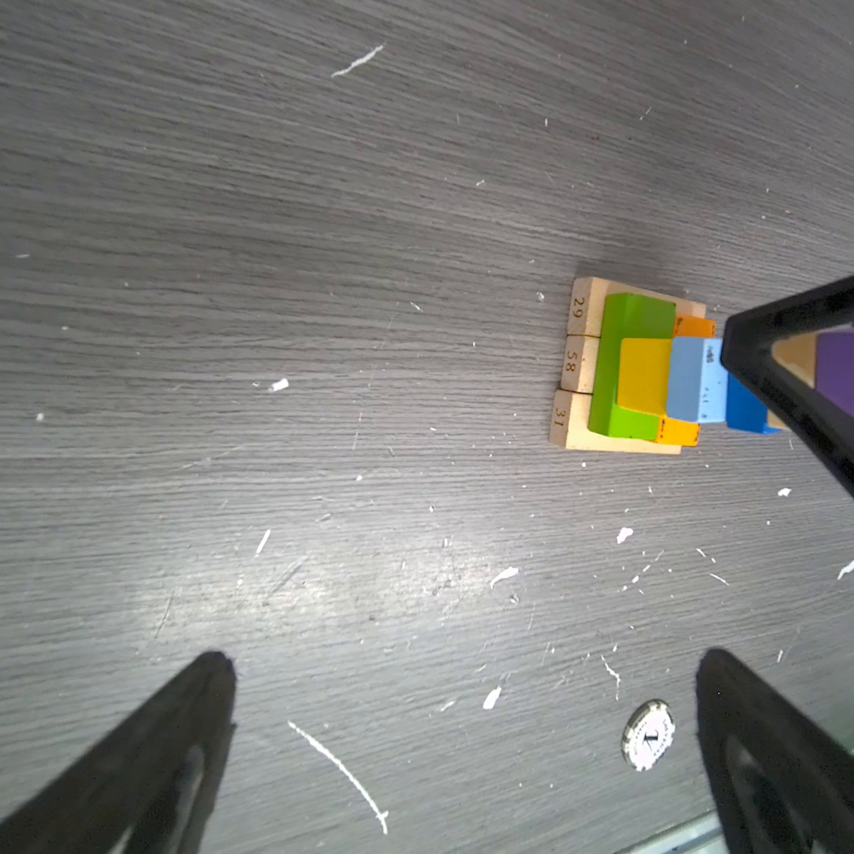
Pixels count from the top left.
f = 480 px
<question>Given the gripper's current pointing direction, how far ahead of the fingertips is the green brick?</question>
<answer>14.4 cm</answer>
<question>Give the lateral move that would center the gripper on the green brick.</question>
<answer>8.3 cm to the right</answer>
